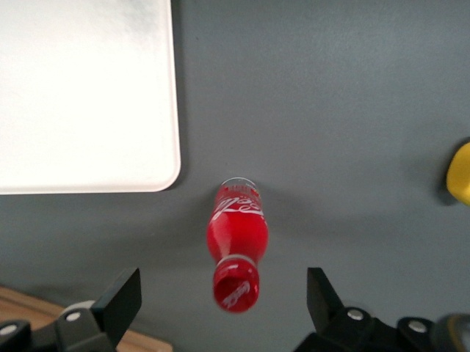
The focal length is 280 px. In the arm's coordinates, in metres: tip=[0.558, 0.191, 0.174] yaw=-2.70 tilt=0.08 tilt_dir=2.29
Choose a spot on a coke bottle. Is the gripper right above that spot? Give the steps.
Coke bottle: pixel (236, 231)
Where the gripper would land: (222, 250)
Gap right in the image ≈ 0.009 m
Gap up in the image ≈ 0.002 m
Image right, in the arm's axes = (cos(yaw), sin(yaw)) = (cos(-2.70), sin(-2.70)) = (-0.904, -0.427)
Image up, in the arm's axes = (-sin(yaw), cos(yaw)) = (0.427, -0.904)
Move = gap right × image right + gap up × image up = 0.009 × (-0.904, -0.427) + 0.002 × (0.427, -0.904) = (-0.007, -0.006) m
Target = tip + move = (0.558, 0.191) + (-0.007, -0.006) = (0.551, 0.185) m
Length of the move = √((-0.007)² + (-0.006)²) = 0.009 m
Lined up (within 0.02 m)? 0.009 < 0.02, so yes
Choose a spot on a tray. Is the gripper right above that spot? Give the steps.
Tray: pixel (88, 96)
Where the gripper would land: (222, 250)
Gap right in the image ≈ -0.150 m
Gap up in the image ≈ 0.112 m
Image right, in the arm's axes = (cos(yaw), sin(yaw)) = (cos(-2.70), sin(-2.70)) = (-0.904, -0.427)
Image up, in the arm's axes = (-sin(yaw), cos(yaw)) = (0.427, -0.904)
Move = gap right × image right + gap up × image up = -0.150 × (-0.904, -0.427) + 0.112 × (0.427, -0.904) = (0.183, -0.037) m
Target = tip + move = (0.558, 0.191) + (0.183, -0.037) = (0.741, 0.154) m
Length of the move = √(0.183² + (-0.037)²) = 0.187 m
Lined up (within 0.02 m)? 0.187 ≥ 0.02, so no
